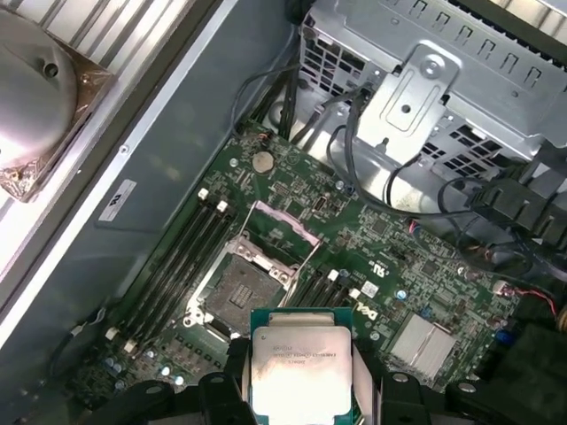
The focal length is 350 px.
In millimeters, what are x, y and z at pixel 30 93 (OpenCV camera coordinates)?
(-220, -108, 305)

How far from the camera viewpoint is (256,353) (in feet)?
0.496

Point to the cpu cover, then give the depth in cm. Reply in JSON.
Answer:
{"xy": [283, 226], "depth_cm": 32.5}

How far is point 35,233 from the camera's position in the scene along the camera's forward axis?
0.578 ft

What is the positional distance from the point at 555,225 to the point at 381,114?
5.75 inches

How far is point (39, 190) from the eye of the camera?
1.157 feet

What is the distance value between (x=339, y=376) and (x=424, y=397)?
1.93 inches

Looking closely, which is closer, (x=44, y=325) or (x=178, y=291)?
(x=44, y=325)

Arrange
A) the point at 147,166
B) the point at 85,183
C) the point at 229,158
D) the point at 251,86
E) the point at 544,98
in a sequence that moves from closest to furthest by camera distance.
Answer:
the point at 85,183 → the point at 147,166 → the point at 544,98 → the point at 251,86 → the point at 229,158

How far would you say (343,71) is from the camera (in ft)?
0.943

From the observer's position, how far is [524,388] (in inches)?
10.00

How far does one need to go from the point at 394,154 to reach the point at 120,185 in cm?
18.1

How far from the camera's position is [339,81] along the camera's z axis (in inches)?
12.07

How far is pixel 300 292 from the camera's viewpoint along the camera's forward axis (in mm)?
318

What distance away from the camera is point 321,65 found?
300mm

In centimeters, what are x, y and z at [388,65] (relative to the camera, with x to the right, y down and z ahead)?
(7.7, -10.9, 25.2)

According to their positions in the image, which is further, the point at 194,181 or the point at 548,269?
the point at 194,181

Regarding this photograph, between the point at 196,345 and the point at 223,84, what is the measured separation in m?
0.225
